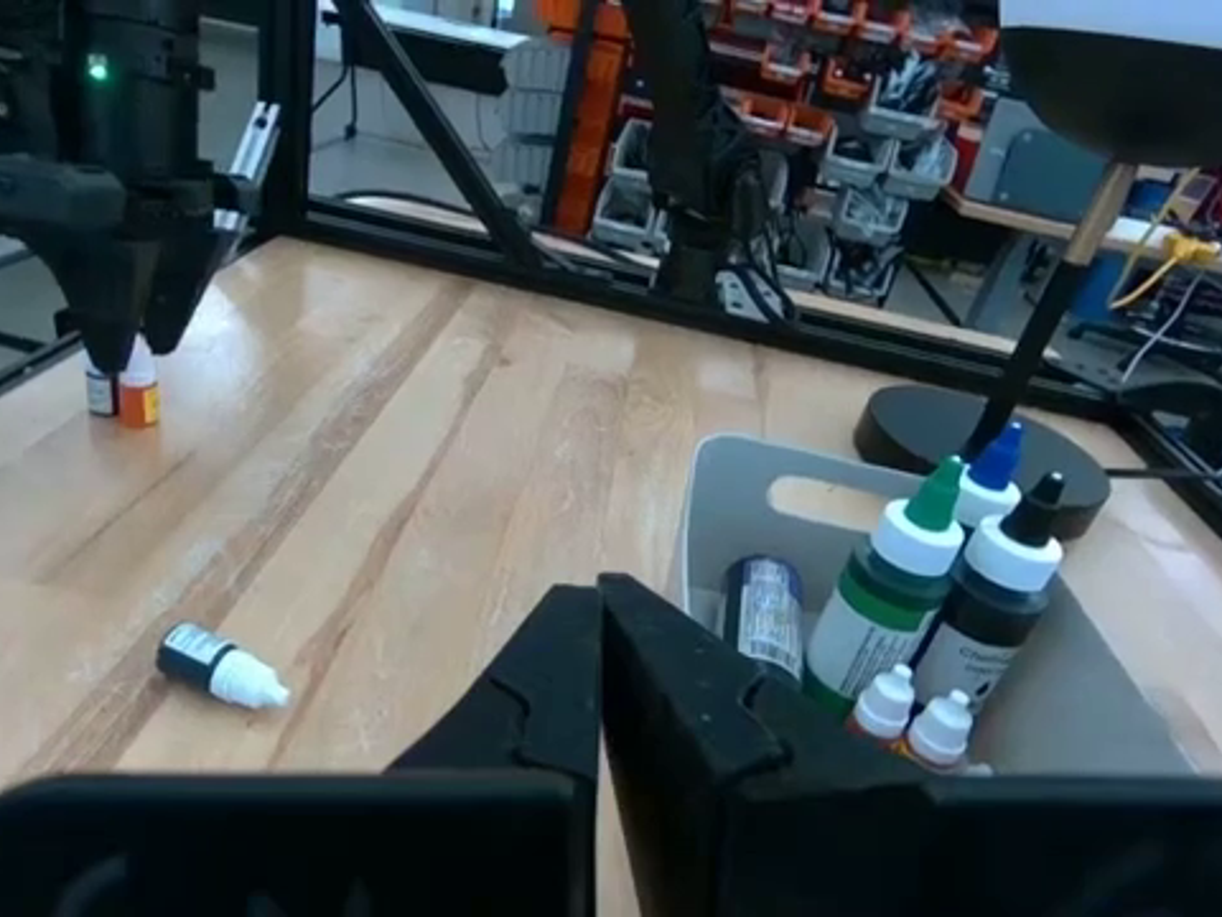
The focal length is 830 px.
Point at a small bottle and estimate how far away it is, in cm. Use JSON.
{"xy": [202, 661], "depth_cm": 28.5}
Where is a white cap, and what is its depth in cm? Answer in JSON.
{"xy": [887, 696], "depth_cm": 28.7}
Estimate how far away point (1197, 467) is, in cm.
58.2
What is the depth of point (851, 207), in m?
2.037
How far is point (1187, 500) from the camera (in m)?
0.563
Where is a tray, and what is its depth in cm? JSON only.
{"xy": [1067, 722], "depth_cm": 27.5}
